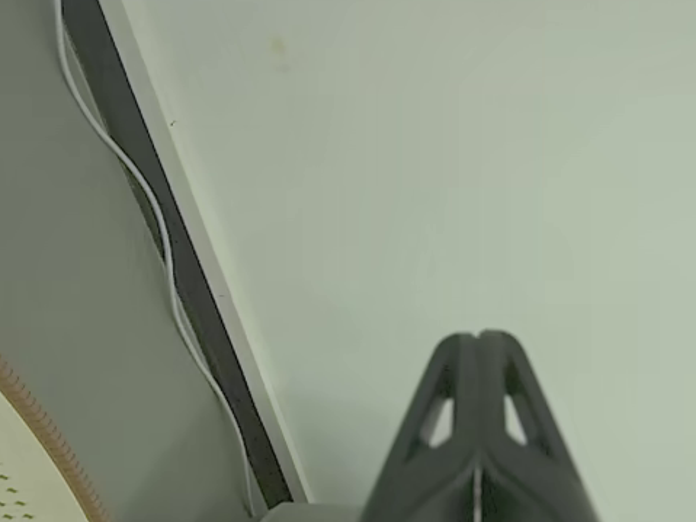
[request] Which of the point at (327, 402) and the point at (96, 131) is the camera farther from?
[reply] I'd go with the point at (327, 402).
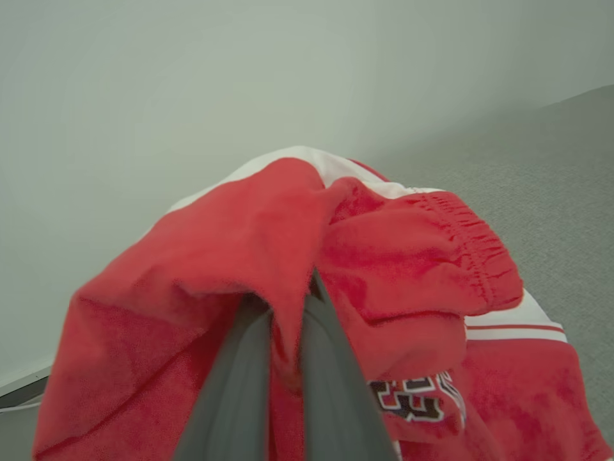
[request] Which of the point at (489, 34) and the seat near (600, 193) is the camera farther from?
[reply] I'd go with the point at (489, 34).
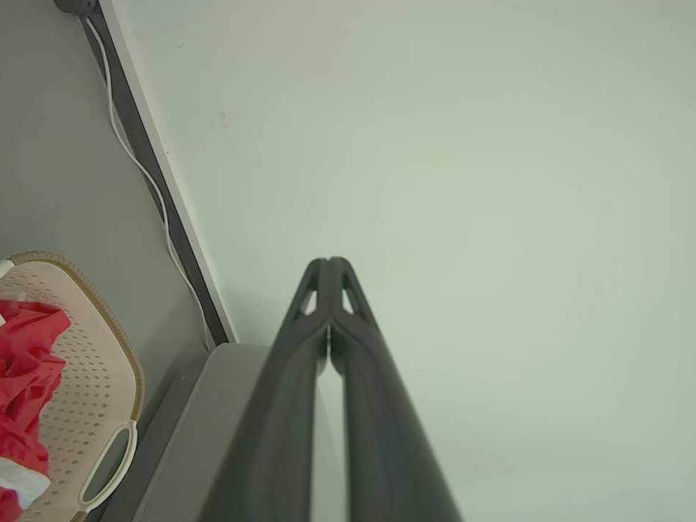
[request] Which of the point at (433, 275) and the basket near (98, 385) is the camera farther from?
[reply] I'd go with the point at (433, 275).
